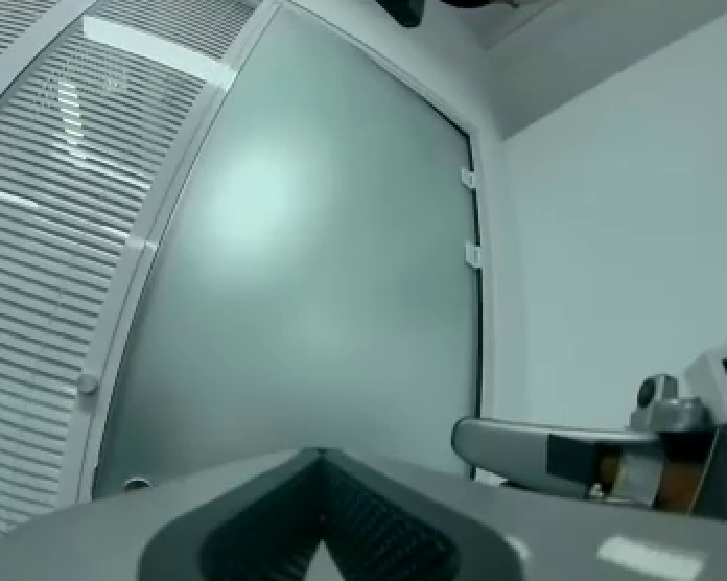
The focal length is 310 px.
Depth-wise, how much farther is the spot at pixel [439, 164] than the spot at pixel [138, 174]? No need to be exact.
55cm

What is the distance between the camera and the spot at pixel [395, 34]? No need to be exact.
111cm

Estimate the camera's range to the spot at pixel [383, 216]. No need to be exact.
78cm

